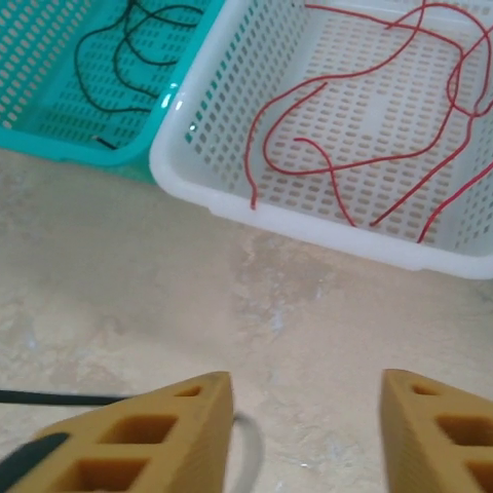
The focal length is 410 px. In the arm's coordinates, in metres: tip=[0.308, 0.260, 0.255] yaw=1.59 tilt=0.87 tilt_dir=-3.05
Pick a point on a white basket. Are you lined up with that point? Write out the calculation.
White basket: at (264, 45)
Going straight down, the gripper lands at: (337, 408)
Error right in the image: about -0.057 m
Error up in the image: about 0.314 m
Image right, in the arm's axes = (cos(yaw), sin(yaw)) = (cos(1.59), sin(1.59)) = (-0.019, 1.000)
Image up, in the arm's axes = (-sin(yaw), cos(yaw)) = (-1.000, -0.019)
Move = error right * image right + error up * image up = -0.057 * (-0.019, 1.000) + 0.314 * (-1.000, -0.019) = (-0.313, -0.063) m
Goal = tip + move = (0.308, 0.260) + (-0.313, -0.063) = (-0.005, 0.197) m
Length of the move = sqrt((-0.313)^2 + (-0.063)^2) = 0.319 m
Lined up (within 0.02 m)? 0.319 >= 0.02, so no
